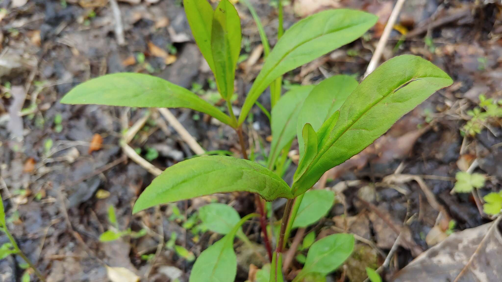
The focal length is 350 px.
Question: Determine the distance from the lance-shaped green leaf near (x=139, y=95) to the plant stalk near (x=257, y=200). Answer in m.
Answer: around 0.07 m

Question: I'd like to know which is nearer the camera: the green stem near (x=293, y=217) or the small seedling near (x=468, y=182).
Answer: the green stem

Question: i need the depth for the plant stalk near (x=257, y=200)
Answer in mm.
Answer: around 157 mm

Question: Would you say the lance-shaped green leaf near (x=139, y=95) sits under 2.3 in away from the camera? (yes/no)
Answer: no

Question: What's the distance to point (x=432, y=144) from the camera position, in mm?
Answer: around 180 mm

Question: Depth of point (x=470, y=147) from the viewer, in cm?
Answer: around 17 cm

